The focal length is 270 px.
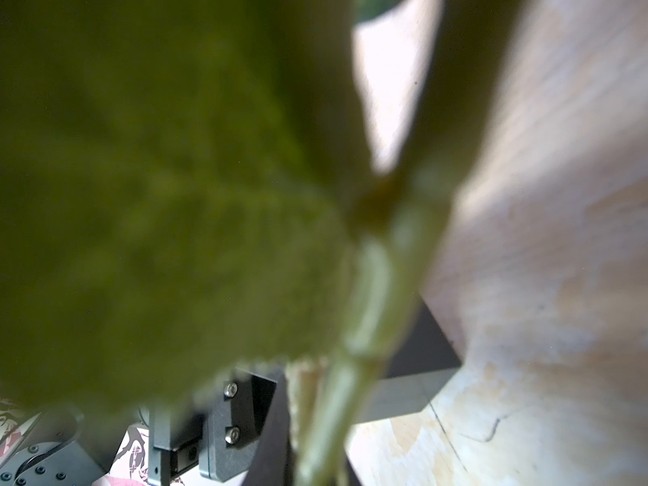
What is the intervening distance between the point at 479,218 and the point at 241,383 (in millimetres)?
151

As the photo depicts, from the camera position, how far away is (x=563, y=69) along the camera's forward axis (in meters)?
0.079

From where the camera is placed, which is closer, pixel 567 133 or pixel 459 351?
pixel 567 133

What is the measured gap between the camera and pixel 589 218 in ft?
0.248

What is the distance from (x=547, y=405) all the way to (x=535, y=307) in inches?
1.04

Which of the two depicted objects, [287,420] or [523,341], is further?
[523,341]

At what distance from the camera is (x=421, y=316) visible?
13.4cm

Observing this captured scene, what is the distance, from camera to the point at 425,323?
0.431ft

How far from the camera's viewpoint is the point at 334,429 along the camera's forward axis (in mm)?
70

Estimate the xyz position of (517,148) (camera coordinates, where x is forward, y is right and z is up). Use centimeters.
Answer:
(9.2, 6.2, 2.8)

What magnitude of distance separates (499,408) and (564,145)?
0.271 ft

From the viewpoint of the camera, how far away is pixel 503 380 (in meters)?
0.101

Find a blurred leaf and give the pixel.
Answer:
[111, 210]

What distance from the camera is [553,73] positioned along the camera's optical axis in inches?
3.21

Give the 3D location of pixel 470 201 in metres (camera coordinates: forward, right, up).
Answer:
(0.111, 0.057, 0.015)

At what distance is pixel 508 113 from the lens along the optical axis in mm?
95

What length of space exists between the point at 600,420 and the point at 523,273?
0.037 meters

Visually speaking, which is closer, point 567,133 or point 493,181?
point 567,133
